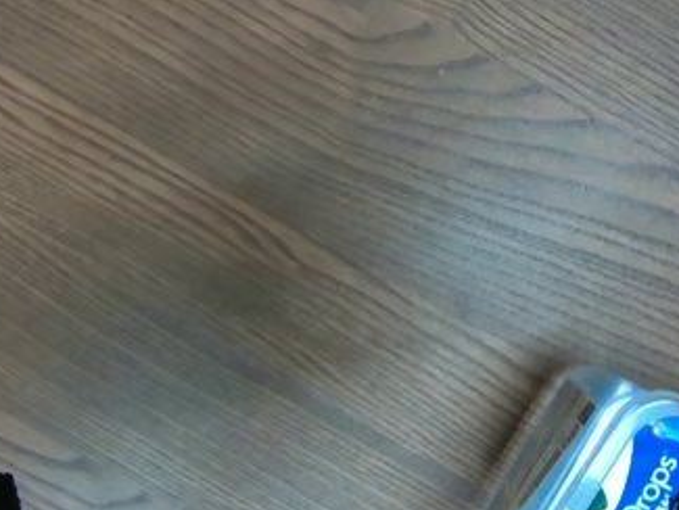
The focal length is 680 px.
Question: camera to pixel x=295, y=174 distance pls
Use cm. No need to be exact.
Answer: 34

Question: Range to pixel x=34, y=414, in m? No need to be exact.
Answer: 0.36

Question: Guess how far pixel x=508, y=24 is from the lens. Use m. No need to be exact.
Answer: 0.33

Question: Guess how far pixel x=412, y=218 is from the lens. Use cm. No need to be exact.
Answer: 34

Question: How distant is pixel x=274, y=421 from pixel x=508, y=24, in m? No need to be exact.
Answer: 0.23

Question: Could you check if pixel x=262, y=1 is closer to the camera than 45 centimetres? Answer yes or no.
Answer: Yes

